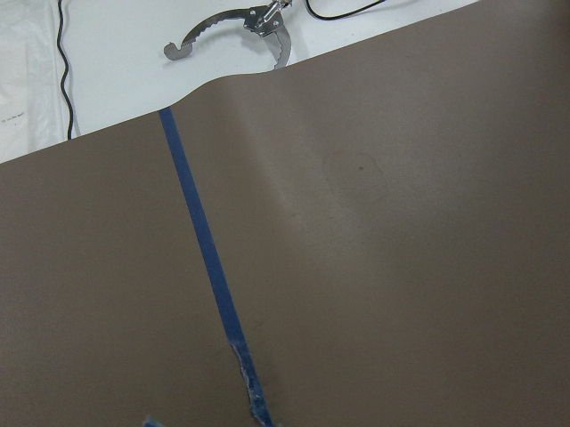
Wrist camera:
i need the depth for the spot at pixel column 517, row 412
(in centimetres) Along the camera's viewing axis, the spot at pixel column 517, row 412 is 22 centimetres out.
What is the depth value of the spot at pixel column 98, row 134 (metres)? Measured from the camera, the spot at pixel column 98, row 134 is 0.33 metres away.
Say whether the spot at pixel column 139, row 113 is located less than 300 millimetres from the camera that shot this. No
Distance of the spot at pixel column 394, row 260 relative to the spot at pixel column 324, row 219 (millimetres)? The distance from the spot at pixel column 324, row 219 to the spot at pixel column 394, row 260 is 53 millimetres.
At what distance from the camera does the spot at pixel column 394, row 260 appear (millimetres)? The distance between the lens and the spot at pixel column 394, row 260 is 266 millimetres.
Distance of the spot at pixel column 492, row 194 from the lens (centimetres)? From the lens, the spot at pixel column 492, row 194 is about 28 centimetres away.
